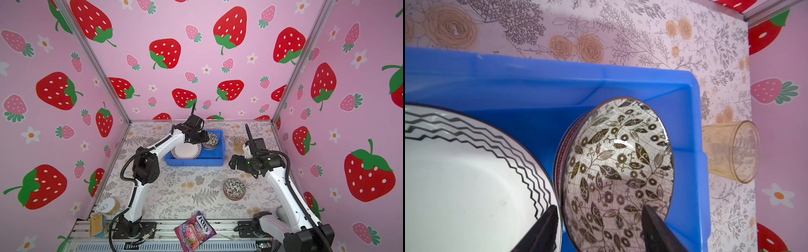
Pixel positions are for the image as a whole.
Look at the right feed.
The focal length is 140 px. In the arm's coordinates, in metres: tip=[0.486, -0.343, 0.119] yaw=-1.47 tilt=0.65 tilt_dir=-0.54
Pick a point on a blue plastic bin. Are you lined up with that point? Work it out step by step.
Blue plastic bin: at (535, 80)
Going straight down, the gripper lands at: (581, 192)
Offset right in the picture ≈ -0.039 m
Offset up in the picture ≈ 0.078 m
Picture right, in the arm's axes = (cos(yaw), sin(yaw)) = (cos(-1.47), sin(-1.47)) = (0.101, -0.995)
Picture up, in the arm's axes = (-sin(yaw), cos(yaw)) = (0.995, 0.101)
Move = offset right · picture right + offset up · picture up = -0.039 · (0.101, -0.995) + 0.078 · (0.995, 0.101) = (0.074, 0.047) m
New position = tip + move = (0.486, -0.343) + (0.074, 0.047) = (0.560, -0.296) m
Length of the move = √(0.074² + 0.047²) = 0.088 m
Lined up (within 0.02 m)? 0.088 ≥ 0.02, so no
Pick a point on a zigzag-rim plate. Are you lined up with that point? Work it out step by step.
Zigzag-rim plate: at (459, 174)
Going straight down, the gripper lands at: (581, 192)
Offset right in the picture ≈ -0.100 m
Offset up in the picture ≈ 0.016 m
Picture right, in the arm's axes = (cos(yaw), sin(yaw)) = (cos(-1.47), sin(-1.47)) = (0.101, -0.995)
Picture up, in the arm's axes = (-sin(yaw), cos(yaw)) = (0.995, 0.101)
Move = offset right · picture right + offset up · picture up = -0.100 · (0.101, -0.995) + 0.016 · (0.995, 0.101) = (0.006, 0.101) m
New position = tip + move = (0.486, -0.343) + (0.006, 0.101) = (0.492, -0.242) m
Length of the move = √(0.006² + 0.101²) = 0.101 m
Lined up (within 0.02 m)? 0.101 ≥ 0.02, so no
